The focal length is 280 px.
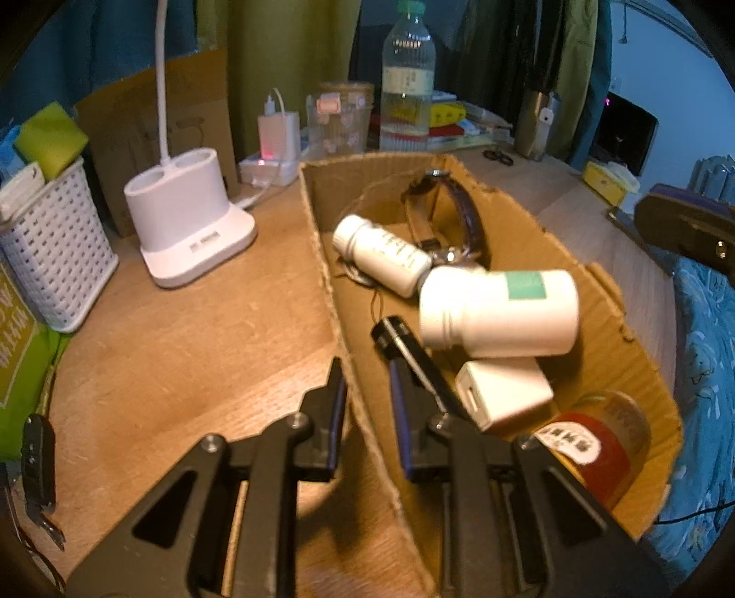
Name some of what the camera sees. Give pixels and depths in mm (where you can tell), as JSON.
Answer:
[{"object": "white basket", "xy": [50, 257]}, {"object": "black flashlight", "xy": [404, 345], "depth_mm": 133}, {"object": "cardboard box", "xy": [570, 257], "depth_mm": 118}, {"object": "white charger", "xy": [500, 395], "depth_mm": 115}, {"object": "car key", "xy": [36, 460]}, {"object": "tin", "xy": [592, 446]}]

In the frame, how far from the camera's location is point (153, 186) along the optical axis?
0.16 m

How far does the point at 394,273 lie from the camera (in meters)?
0.17

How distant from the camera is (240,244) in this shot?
0.683ft

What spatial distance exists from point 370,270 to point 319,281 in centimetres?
3.9

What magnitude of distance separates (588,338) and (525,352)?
0.04 m

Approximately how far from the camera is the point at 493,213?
16.8 cm

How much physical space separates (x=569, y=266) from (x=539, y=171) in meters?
0.42

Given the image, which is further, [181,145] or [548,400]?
[181,145]

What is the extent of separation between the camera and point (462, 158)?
391 millimetres

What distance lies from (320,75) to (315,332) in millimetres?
406

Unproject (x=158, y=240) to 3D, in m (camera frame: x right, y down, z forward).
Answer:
(-0.171, -0.049, 0.185)

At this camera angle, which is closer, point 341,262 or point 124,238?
point 341,262

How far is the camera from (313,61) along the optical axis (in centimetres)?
30.9

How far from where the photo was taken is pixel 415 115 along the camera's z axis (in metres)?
0.28

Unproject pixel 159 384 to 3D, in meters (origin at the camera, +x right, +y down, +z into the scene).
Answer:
(-0.122, 0.051, 0.131)

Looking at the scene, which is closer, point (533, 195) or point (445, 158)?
point (445, 158)

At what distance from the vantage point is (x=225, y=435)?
119 millimetres
